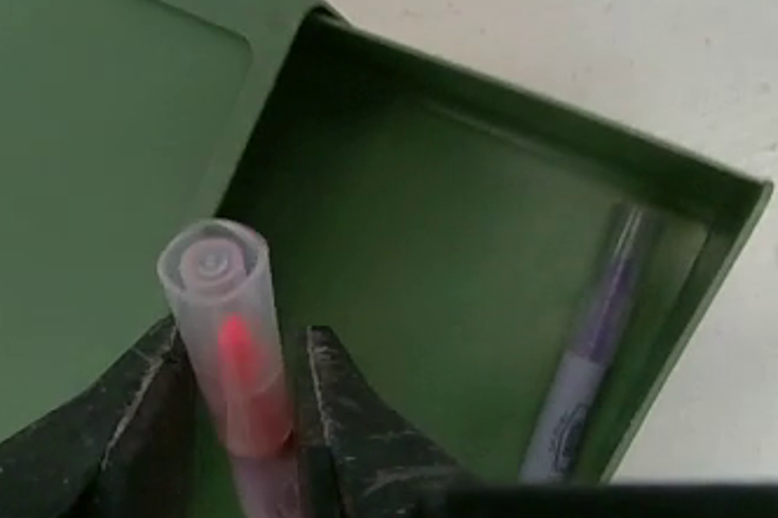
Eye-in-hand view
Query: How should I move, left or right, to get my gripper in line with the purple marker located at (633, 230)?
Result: right
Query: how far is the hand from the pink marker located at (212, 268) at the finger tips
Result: 3 cm
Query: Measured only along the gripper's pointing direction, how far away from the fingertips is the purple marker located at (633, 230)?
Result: 6 cm
